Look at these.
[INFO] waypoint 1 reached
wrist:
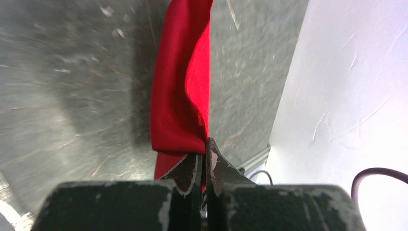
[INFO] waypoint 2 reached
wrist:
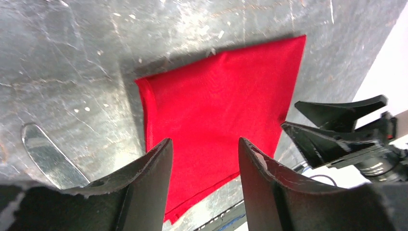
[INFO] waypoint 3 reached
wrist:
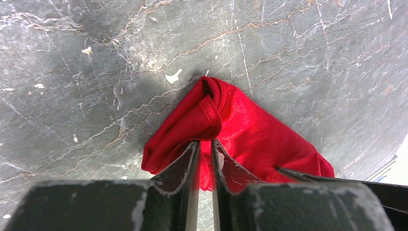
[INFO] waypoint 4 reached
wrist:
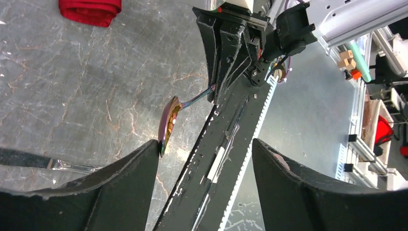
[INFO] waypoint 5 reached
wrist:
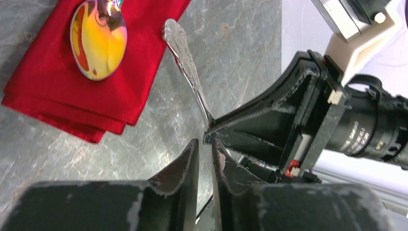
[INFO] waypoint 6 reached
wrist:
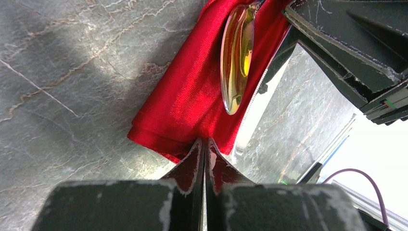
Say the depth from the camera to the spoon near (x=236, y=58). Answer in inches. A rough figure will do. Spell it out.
five inches

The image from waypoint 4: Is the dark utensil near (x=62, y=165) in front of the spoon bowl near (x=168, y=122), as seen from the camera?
no

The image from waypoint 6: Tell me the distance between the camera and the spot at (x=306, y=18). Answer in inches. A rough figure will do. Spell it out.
five inches

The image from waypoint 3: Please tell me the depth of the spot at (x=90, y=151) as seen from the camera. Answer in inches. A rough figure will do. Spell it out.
five inches

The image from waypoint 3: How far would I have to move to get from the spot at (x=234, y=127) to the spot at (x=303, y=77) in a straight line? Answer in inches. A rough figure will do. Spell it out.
three inches

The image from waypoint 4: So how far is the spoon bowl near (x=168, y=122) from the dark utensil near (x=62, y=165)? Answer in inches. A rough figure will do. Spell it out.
eight inches

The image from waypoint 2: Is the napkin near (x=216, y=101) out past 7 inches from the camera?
yes

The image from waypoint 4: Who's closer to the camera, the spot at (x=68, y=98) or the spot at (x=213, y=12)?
the spot at (x=213, y=12)

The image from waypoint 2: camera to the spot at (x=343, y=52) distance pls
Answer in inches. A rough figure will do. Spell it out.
sixteen inches

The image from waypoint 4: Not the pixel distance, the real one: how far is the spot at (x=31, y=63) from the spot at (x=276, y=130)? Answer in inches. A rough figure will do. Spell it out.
nineteen inches

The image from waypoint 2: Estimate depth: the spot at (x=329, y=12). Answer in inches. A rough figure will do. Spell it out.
twelve inches

